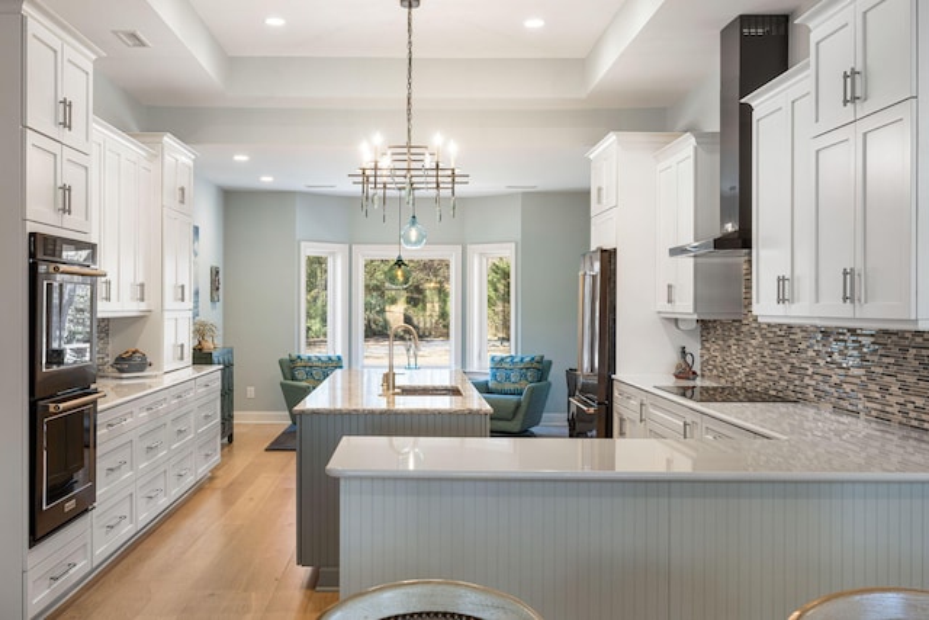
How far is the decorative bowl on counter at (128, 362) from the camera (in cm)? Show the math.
Opposite edges: (111, 364), (149, 362)
Actual size: about 25.1 cm
Size in the image = sqrt((149 - 111)^2 + (364 - 362)^2) = 38 px
Focal length: about 750 px
Distance = focal length * actual size / size in the image = 750 * 25.1 / 38 = 495.4 cm
